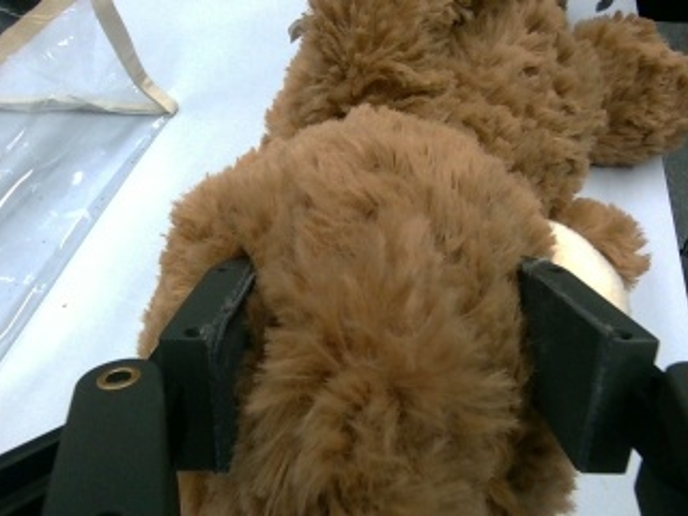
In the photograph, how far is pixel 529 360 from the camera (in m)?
0.085

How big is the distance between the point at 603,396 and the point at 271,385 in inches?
2.01

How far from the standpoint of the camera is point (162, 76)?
0.358 meters

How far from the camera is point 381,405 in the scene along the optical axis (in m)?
0.074

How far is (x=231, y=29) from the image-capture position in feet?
1.278

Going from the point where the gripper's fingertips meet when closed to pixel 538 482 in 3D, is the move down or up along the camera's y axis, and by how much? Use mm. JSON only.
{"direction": "down", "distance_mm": 34}

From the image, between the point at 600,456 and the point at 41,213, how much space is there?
31.1 cm

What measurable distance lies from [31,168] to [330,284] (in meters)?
0.313

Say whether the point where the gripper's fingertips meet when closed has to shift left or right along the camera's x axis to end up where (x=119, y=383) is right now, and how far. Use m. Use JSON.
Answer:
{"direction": "left", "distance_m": 0.040}

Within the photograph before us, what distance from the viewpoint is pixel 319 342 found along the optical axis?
78 millimetres

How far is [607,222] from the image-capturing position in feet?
0.557

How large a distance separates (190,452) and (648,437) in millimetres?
66

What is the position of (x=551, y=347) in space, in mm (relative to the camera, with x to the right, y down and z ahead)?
(36, 15, 80)

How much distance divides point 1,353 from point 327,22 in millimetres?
218

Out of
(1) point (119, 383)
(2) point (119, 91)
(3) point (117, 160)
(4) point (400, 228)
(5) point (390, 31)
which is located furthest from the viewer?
(2) point (119, 91)

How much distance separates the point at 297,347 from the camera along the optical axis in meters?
0.079

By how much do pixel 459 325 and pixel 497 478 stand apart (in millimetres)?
29

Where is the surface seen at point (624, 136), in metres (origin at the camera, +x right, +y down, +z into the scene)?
(0.138, -0.060, 0.228)

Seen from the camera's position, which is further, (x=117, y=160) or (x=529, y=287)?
(x=117, y=160)

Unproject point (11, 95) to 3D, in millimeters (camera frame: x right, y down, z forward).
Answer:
(-262, -128, 364)

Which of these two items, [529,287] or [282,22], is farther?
[282,22]

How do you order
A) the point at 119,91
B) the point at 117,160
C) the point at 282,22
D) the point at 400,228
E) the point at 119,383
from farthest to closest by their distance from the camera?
the point at 282,22
the point at 119,91
the point at 117,160
the point at 400,228
the point at 119,383

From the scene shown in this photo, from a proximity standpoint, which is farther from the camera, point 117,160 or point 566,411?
point 117,160

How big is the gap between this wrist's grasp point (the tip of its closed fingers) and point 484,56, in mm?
95

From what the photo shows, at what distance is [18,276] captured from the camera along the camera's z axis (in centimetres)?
25.3

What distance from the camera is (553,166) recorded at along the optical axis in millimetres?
160

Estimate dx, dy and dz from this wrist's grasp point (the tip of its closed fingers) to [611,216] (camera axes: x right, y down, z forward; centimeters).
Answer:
(8.9, -2.3, 5.7)
